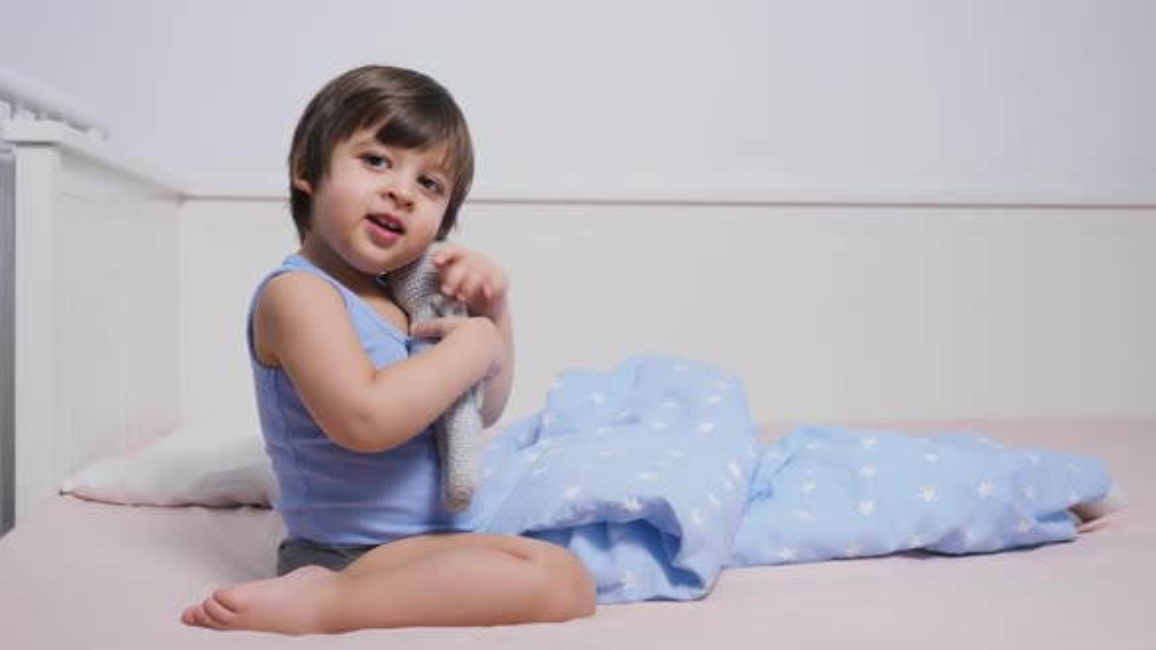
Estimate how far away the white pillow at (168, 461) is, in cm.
124.2
